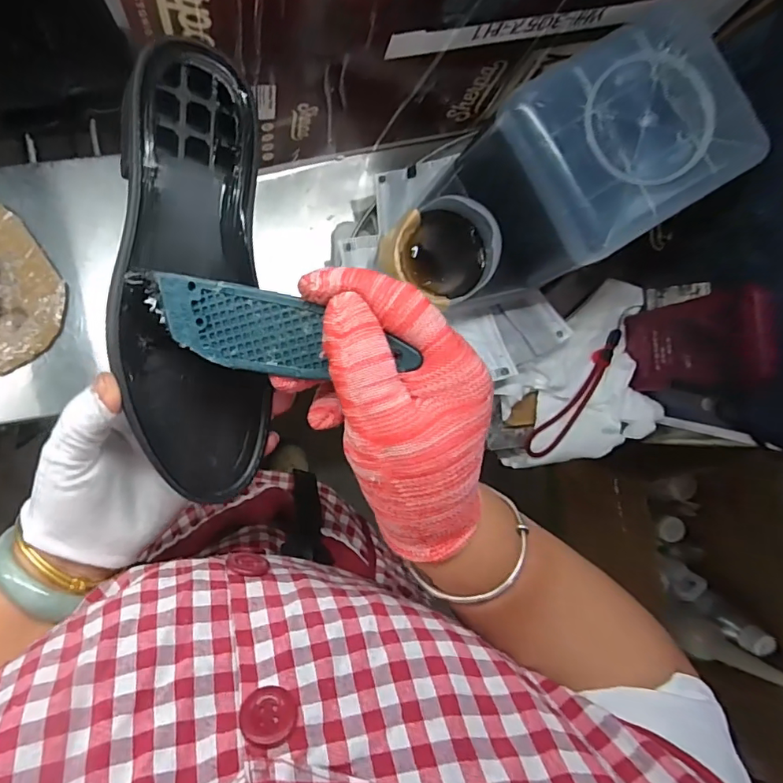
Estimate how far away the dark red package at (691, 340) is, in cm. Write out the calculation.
Endpoints: (624, 339), (776, 339)
Physical span ≈ 13.4 cm
Span in the image = 776 - 624 = 152 px
Focal length ≈ 510 px
Distance from the camera = focal length * physical span / span in the image = 510 * 13.4 / 152 = 45.0 cm
